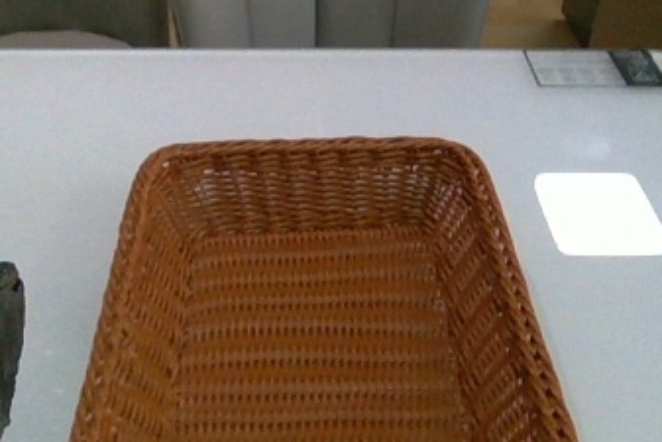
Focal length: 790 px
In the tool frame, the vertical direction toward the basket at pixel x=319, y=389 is down.
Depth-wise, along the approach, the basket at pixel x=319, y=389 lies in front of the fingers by 245 mm.
